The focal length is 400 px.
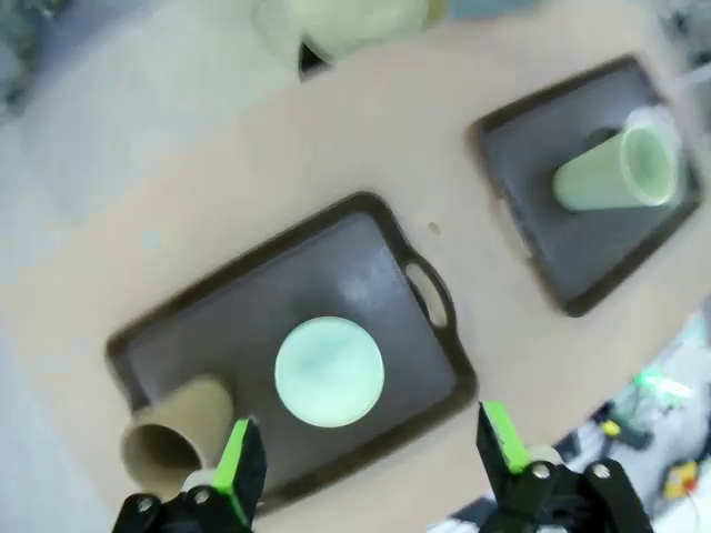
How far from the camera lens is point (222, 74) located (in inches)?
50.11

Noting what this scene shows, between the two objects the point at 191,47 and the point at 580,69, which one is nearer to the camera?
the point at 580,69

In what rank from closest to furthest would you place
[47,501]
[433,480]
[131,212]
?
[131,212], [433,480], [47,501]

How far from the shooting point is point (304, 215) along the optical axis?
1.520 ft

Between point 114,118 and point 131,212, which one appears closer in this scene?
point 131,212

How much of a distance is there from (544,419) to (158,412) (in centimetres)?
48.8

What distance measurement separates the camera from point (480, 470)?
49.8 cm

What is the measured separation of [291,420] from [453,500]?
26.1 cm

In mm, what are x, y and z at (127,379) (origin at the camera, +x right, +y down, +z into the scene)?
(-287, 134, 442)

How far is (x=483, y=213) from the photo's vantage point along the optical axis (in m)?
0.480

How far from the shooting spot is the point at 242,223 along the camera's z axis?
459mm

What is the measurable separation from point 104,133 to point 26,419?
1.118 meters

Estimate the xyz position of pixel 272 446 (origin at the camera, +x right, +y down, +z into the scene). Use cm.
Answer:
(-10.4, 22.0, 47.2)

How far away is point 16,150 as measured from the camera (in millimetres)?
1206

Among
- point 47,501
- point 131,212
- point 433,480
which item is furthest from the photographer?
point 47,501

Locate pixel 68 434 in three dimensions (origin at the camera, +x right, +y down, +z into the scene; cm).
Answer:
(-42.0, 23.7, 45.2)

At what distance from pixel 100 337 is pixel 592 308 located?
65.2 cm

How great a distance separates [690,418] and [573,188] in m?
0.647

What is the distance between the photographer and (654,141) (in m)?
0.339

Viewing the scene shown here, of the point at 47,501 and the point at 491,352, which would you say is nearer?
the point at 491,352

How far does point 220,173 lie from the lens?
1.487ft

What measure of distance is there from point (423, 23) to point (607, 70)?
30.0 centimetres

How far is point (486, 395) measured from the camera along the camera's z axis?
0.492 metres
